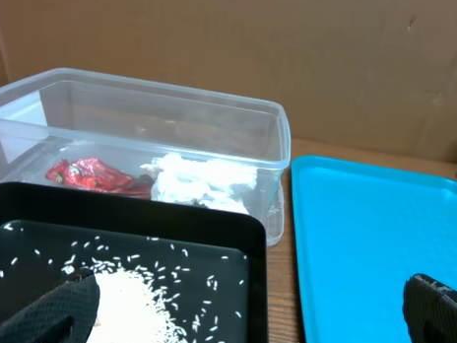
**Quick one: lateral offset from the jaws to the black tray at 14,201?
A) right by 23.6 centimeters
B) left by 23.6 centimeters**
B

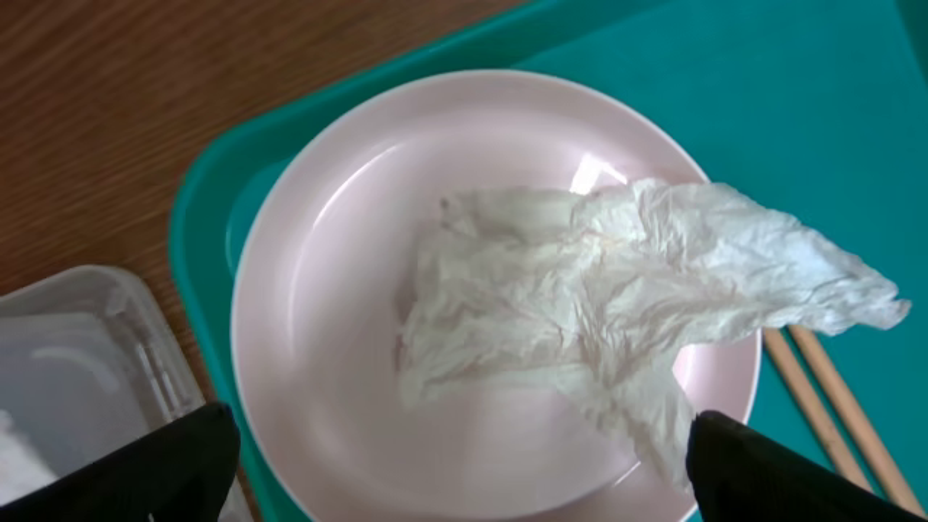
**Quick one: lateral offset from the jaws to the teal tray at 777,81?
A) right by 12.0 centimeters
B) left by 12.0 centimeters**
A

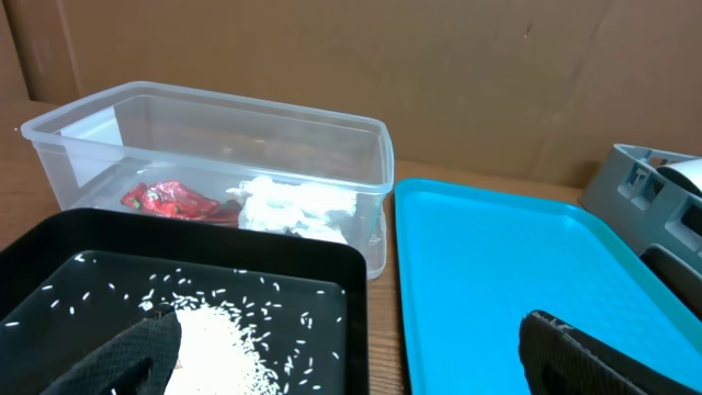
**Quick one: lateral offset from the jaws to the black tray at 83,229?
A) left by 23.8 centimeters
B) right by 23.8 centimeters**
A

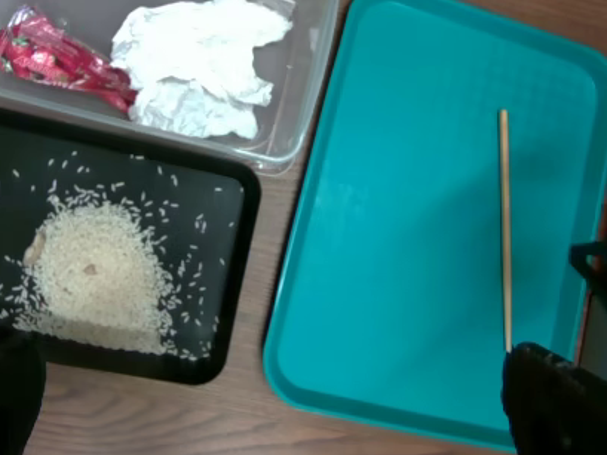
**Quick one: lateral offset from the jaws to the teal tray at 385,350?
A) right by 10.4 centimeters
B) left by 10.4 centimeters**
A

